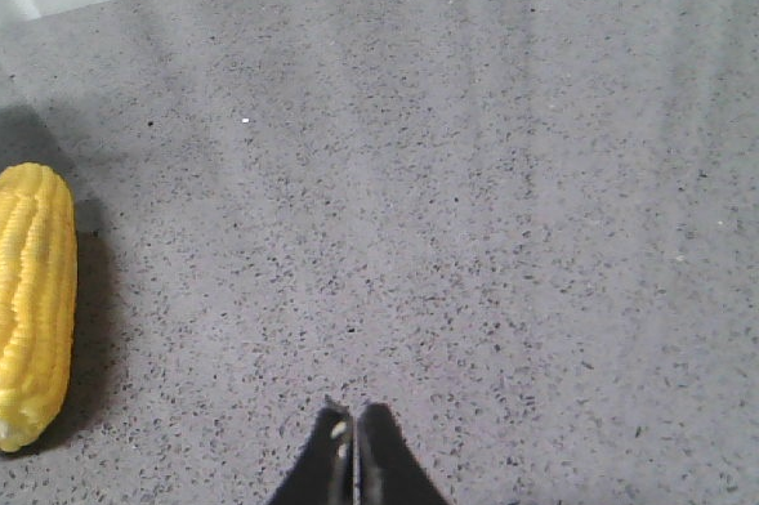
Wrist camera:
The forward offset of the corn @ <7, 314> from the gripper's fingertips along the approach axis is 12.2 cm.
For the fingers to line up with the corn @ <7, 314>, the hand should shift 12.8 cm to the left.
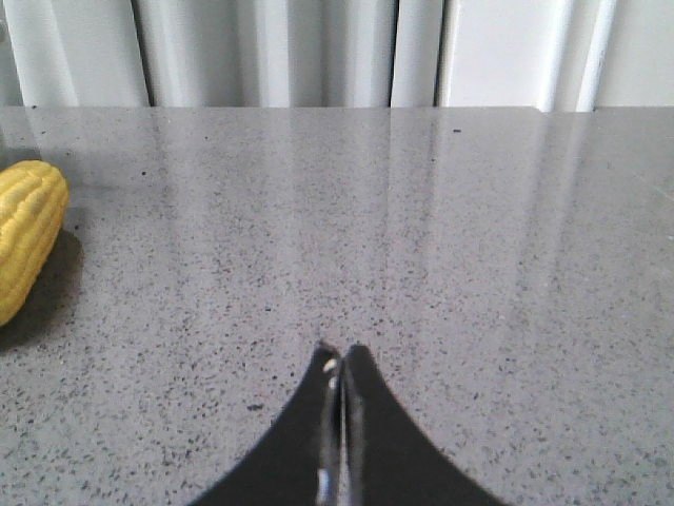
The forward offset of the corn @ <34, 187> from the gripper's fingertips along the approach axis is 19.0 cm.
For the fingers to line up with the corn @ <34, 187>, the hand should shift 17.1 cm to the left.
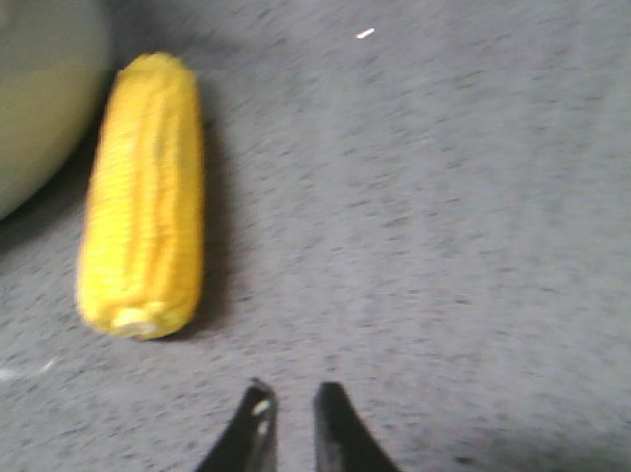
The forward offset of the corn @ <142, 243> from the gripper's fingertips along the approach axis is 13.0 cm.
For the fingers to line up with the corn @ <142, 243>, the hand should shift 5.8 cm to the left.
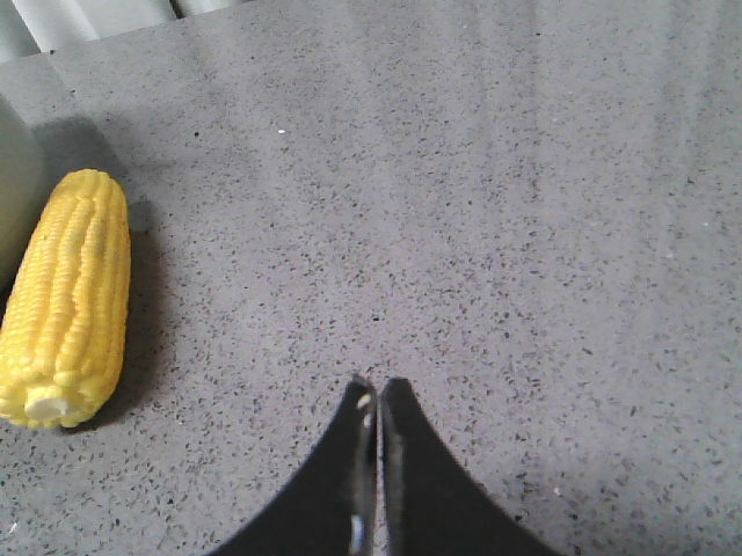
The forward offset of the corn @ <63, 330> from the gripper's fingertips along the approach axis is 11.0 cm.
For the fingers to line up with the corn @ <63, 330>, the hand should shift 12.5 cm to the left.
